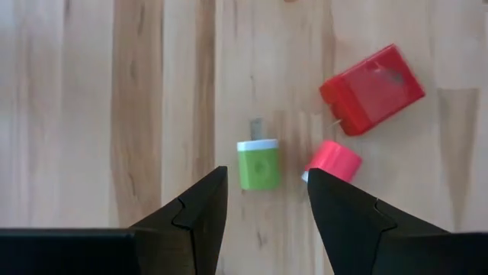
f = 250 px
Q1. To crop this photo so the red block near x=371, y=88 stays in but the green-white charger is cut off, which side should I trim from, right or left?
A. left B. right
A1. A

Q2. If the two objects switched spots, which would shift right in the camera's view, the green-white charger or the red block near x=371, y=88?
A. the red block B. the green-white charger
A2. B

